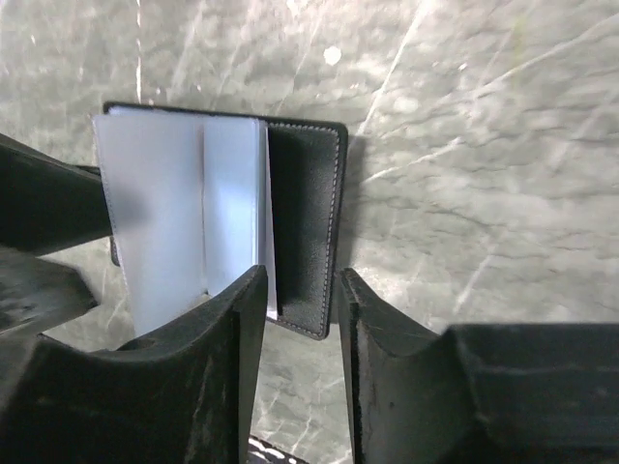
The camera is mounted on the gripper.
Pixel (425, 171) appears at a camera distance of 162mm.
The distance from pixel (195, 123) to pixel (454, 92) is 110mm.
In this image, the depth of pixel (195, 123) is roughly 168mm.
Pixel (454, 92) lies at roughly 151mm from the camera.
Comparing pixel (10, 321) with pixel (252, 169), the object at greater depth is pixel (252, 169).
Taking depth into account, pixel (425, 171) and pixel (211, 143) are 94mm apart.
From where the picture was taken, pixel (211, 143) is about 169mm away.
